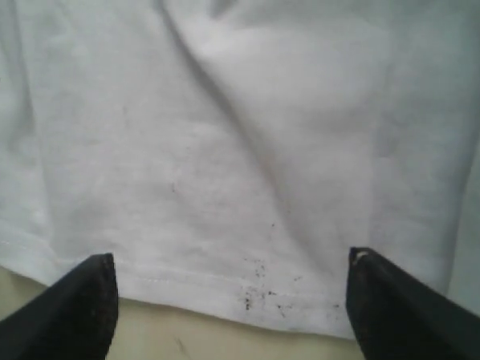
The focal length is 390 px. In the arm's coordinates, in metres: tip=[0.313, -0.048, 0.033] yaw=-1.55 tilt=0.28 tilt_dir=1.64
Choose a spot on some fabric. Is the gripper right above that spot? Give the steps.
Fabric: pixel (219, 143)
Spot straight below the gripper: (264, 205)
Error right in the picture ≈ -0.020 m
Error up in the picture ≈ 0.025 m
Picture right, in the arm's axes = (cos(yaw), sin(yaw)) = (cos(-1.55), sin(-1.55)) = (0.021, -1.000)
Picture up, in the arm's axes = (-sin(yaw), cos(yaw)) = (1.000, 0.021)
Move = error right × picture right + error up × picture up = -0.020 × (0.021, -1.000) + 0.025 × (1.000, 0.021) = (0.025, 0.021) m
Target = tip + move = (0.313, -0.048) + (0.025, 0.021) = (0.338, -0.027) m
Distance to move = √(0.025² + 0.021²) = 0.033 m
Lined up (within 0.02 m)? 0.033 ≥ 0.02, so no
